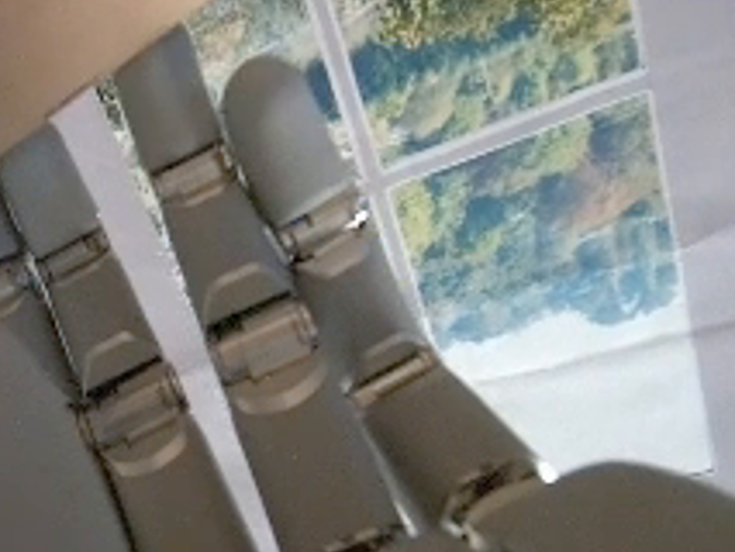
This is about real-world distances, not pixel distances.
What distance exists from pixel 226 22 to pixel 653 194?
8.43 inches

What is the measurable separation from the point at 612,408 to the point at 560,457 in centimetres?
3.6

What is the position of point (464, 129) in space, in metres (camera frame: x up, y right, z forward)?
(0.062, 0.039, 0.421)

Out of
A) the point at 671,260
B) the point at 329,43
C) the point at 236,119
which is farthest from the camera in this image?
the point at 671,260

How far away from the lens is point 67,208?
12.7 cm

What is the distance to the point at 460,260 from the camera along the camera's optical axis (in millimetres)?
446

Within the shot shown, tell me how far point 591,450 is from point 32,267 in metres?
0.412

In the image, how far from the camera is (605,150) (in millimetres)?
427

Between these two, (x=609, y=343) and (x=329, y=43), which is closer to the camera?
(x=329, y=43)

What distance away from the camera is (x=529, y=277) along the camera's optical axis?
0.450 m

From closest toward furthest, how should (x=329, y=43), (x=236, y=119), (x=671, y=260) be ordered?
1. (x=236, y=119)
2. (x=329, y=43)
3. (x=671, y=260)

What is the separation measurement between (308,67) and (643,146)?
0.506 feet

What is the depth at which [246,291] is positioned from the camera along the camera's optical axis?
11.9 cm

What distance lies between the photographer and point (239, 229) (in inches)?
4.83

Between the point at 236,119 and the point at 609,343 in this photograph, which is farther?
the point at 609,343

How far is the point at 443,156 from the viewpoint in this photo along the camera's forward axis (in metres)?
0.425

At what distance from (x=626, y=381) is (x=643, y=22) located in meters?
0.165

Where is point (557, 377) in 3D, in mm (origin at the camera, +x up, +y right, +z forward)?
(-53, 94, 471)

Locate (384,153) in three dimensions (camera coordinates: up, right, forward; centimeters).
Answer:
(5.5, 0.4, 42.4)

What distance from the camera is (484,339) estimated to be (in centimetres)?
46.3

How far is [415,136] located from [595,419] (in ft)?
0.580

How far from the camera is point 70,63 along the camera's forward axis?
12.1 centimetres
